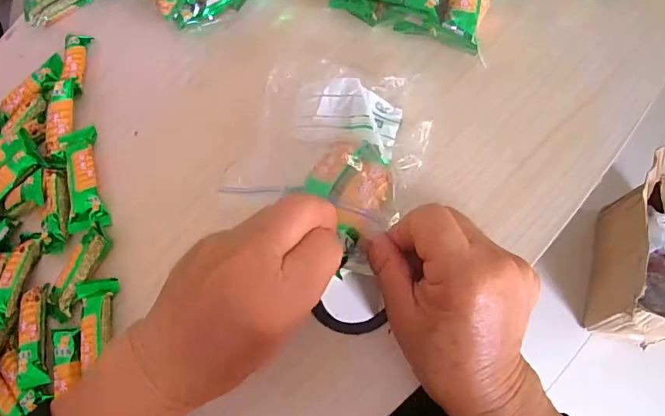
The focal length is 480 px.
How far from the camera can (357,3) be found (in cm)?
33.0

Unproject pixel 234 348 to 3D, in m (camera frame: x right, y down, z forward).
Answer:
(-0.043, 0.063, 0.203)

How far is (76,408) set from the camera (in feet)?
0.63

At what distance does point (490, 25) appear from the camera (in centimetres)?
33.5

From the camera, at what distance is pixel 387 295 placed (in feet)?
0.81

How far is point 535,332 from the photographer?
920mm

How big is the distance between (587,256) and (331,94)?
0.87 metres

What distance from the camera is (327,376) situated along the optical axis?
0.28m

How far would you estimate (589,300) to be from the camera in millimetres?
890

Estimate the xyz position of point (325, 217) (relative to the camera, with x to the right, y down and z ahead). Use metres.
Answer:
(-0.003, 0.005, 0.228)

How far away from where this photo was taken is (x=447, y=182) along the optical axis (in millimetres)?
302

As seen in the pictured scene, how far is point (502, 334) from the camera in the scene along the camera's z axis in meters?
0.22

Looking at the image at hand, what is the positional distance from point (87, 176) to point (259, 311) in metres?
0.22

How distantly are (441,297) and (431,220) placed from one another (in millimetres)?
37

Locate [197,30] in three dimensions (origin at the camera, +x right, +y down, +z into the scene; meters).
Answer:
(-0.109, -0.158, 0.381)

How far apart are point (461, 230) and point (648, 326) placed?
2.206 feet
